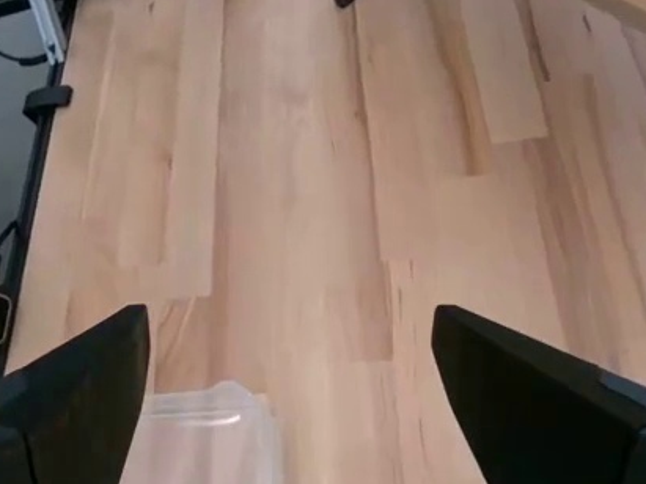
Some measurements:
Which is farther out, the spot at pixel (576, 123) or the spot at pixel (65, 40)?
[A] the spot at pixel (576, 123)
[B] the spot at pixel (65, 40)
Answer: [B]
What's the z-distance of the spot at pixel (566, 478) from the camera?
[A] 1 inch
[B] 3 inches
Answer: [B]
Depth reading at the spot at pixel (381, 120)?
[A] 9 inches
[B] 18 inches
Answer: [B]
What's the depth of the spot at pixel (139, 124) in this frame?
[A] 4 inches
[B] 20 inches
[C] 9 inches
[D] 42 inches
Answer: [B]
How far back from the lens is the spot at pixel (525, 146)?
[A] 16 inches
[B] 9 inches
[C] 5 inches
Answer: [A]
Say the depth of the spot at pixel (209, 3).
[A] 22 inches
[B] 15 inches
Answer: [A]
